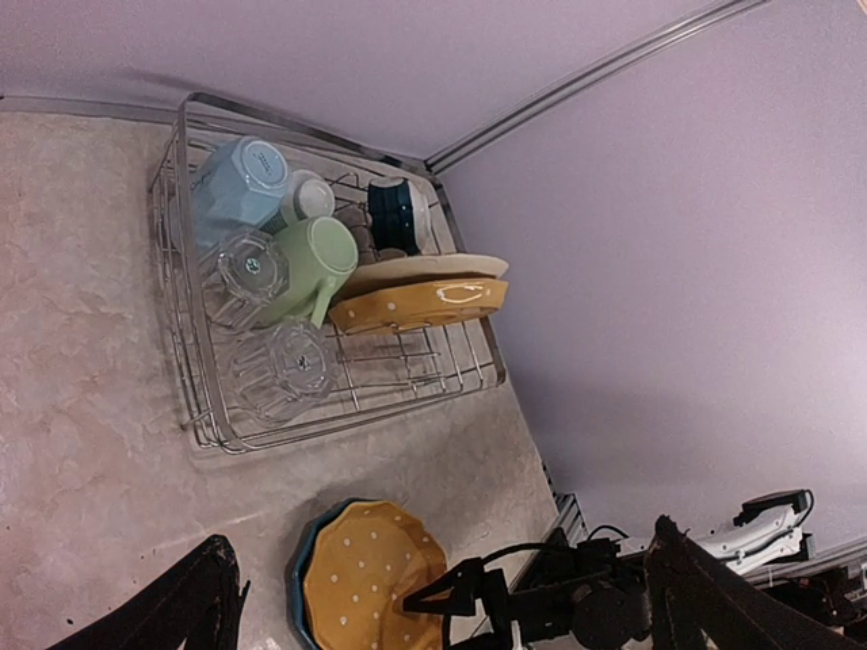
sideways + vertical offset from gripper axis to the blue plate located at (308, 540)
Left 4.5 in and down 10.2 in.
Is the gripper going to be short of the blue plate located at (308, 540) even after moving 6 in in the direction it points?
Yes.
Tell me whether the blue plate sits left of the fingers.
Yes.
